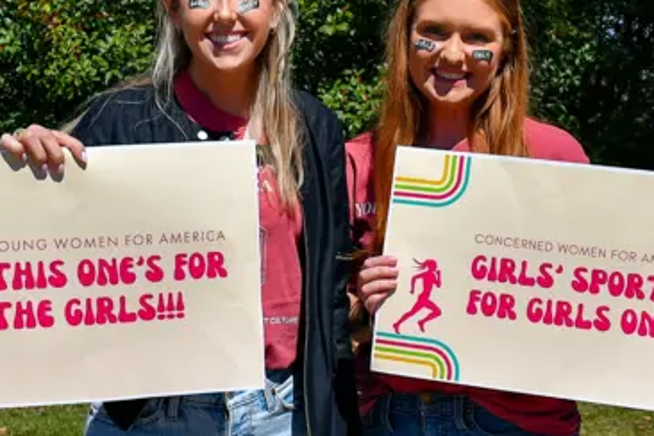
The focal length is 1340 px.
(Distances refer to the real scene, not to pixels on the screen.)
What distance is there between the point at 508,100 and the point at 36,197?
97cm

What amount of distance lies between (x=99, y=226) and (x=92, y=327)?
200mm

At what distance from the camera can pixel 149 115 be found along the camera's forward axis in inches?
103

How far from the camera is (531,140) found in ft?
9.12

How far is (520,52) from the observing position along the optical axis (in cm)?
277

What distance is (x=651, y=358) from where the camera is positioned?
269 cm

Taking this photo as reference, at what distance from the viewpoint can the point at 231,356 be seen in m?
2.54

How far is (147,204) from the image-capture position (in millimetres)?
2601

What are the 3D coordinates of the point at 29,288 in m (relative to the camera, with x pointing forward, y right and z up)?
(2.59, -0.57, -0.14)

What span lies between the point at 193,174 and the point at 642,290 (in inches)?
36.3

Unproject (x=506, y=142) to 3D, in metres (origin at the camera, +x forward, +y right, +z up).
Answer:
(2.74, 0.37, 0.15)

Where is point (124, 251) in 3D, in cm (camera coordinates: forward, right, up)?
(262, -40, -6)

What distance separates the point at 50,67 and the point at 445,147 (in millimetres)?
7486

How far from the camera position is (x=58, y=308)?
8.55 feet

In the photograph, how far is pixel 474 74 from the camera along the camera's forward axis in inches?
106

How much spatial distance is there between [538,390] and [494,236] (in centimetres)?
32

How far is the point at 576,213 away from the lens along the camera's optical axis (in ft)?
8.79

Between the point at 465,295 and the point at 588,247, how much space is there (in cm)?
27
